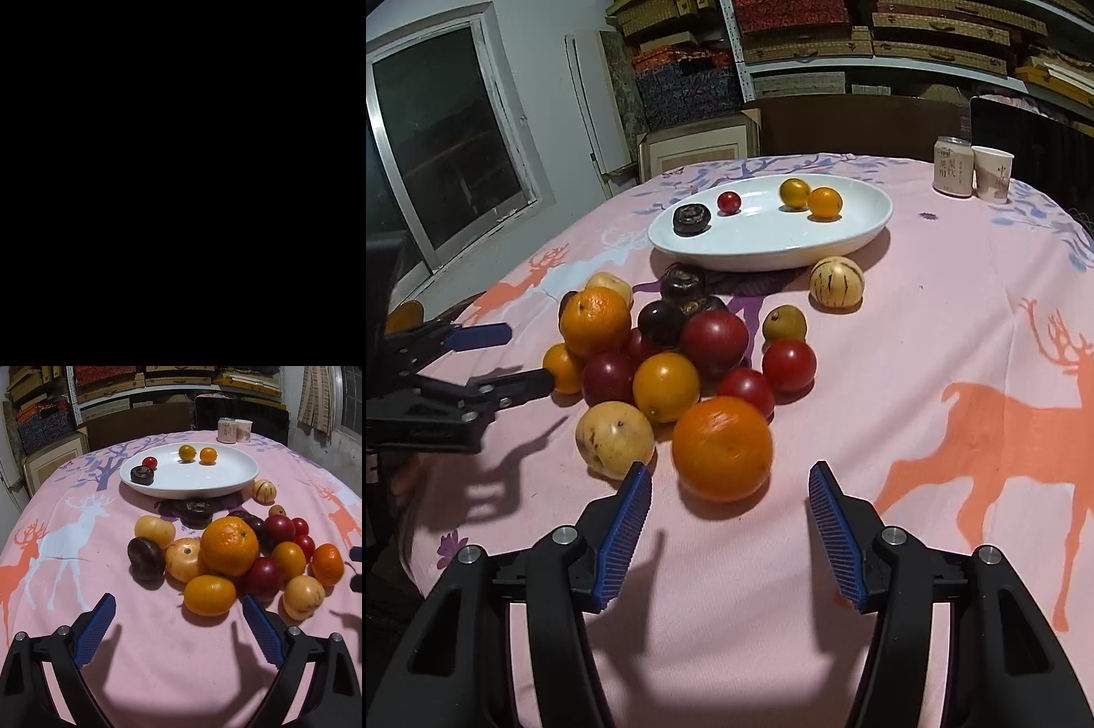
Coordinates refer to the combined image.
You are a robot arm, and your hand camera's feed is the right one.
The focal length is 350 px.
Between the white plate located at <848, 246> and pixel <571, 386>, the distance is 9.0 inches.
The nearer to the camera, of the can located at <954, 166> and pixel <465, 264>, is the can located at <954, 166>.
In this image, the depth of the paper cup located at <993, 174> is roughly 13.4 inches.
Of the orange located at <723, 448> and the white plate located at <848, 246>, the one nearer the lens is the orange.
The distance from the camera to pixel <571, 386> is 8.4 inches.
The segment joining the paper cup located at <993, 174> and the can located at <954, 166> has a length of 2.6 inches.
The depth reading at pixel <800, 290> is 10.3 inches.
